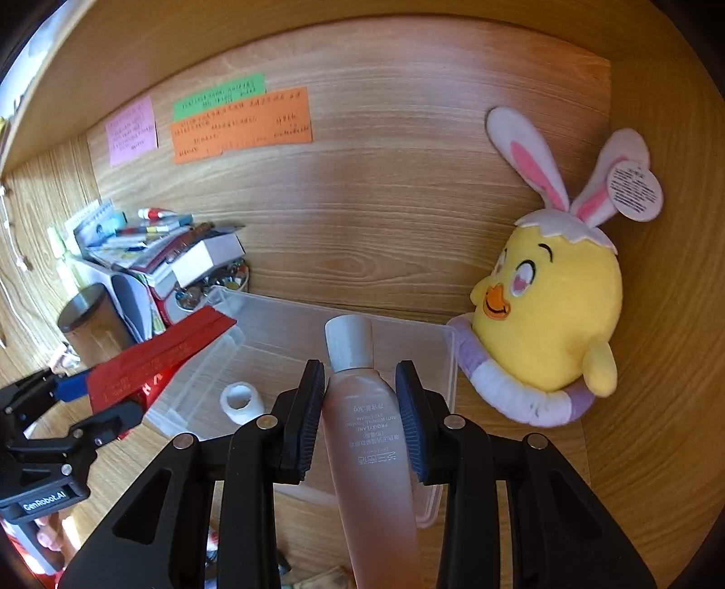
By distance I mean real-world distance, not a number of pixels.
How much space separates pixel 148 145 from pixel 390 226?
0.372 m

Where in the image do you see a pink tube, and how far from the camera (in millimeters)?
(367, 431), 96 millimeters

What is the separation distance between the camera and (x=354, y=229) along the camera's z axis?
1.022ft

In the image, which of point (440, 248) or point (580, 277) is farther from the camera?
point (440, 248)

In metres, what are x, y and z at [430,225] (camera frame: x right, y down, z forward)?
(0.079, -0.081, 0.288)

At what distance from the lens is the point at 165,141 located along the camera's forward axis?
0.272 meters

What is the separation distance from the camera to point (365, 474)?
8.8cm

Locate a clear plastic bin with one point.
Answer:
[447,363]

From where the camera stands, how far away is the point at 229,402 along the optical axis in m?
0.227

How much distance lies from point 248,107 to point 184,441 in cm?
31.5

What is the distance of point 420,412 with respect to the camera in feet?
0.274

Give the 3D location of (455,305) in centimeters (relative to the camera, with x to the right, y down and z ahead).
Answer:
(12.5, 0.6, 34.1)

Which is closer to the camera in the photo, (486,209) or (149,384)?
(149,384)

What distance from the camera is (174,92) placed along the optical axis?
22.4 centimetres

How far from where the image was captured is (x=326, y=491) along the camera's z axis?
188mm

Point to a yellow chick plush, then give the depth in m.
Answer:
(548, 326), 0.161 m

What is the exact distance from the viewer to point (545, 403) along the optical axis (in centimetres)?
15.8

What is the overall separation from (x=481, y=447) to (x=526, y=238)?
0.181 meters

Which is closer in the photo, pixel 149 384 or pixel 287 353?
pixel 149 384

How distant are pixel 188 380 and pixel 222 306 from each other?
0.095m
